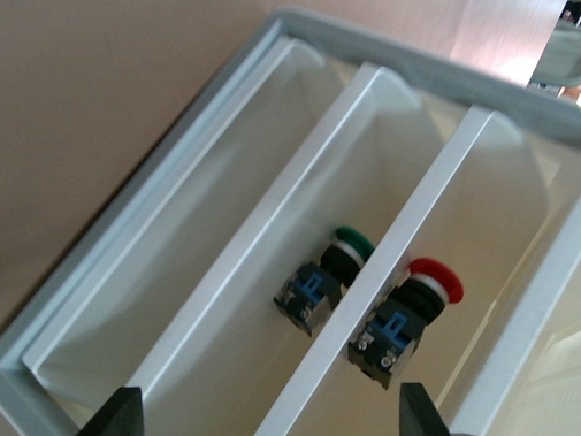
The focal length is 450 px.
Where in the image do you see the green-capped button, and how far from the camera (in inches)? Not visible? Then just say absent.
(327, 274), 12.8in
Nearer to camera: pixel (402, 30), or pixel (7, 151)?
pixel (7, 151)
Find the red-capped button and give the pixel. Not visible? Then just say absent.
(413, 312)
